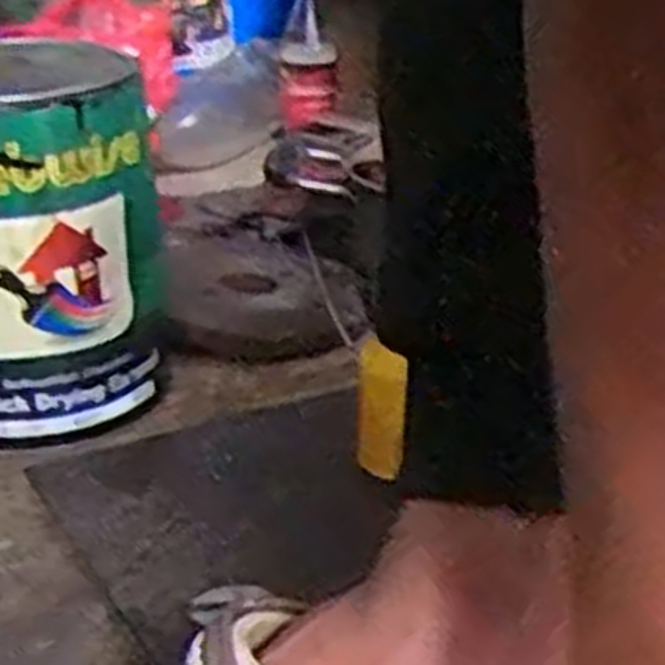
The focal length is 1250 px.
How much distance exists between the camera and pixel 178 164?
1.340 metres

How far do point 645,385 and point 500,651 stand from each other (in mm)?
130

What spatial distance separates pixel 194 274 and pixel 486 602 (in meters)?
0.632

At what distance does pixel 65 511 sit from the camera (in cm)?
69.8

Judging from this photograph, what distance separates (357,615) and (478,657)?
4.0 cm

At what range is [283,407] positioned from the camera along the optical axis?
2.640 feet

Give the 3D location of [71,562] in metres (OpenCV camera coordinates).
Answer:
(-0.136, 0.120, 0.651)

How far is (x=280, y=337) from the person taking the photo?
901mm

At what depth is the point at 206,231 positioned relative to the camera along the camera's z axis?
108.5 cm

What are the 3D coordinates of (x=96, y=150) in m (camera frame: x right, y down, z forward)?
(-0.135, -0.104, 0.736)

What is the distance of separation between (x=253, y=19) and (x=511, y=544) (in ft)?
3.949

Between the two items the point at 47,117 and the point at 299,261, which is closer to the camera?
the point at 47,117

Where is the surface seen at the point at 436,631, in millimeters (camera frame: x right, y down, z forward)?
(31, 90, 372)

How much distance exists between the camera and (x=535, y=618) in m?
0.377

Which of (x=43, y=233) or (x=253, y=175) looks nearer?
(x=43, y=233)

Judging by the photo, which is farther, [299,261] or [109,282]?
[299,261]

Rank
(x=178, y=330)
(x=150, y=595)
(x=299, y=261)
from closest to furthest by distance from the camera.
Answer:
(x=150, y=595) < (x=178, y=330) < (x=299, y=261)

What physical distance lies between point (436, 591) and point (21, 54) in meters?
0.553

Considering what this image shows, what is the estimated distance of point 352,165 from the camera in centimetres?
96.6

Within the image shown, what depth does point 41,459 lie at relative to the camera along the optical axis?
30.18 inches

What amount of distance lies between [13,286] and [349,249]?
1.037 ft

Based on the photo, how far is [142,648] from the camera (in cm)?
57.4

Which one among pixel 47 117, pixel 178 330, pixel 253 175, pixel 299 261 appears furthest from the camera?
pixel 253 175
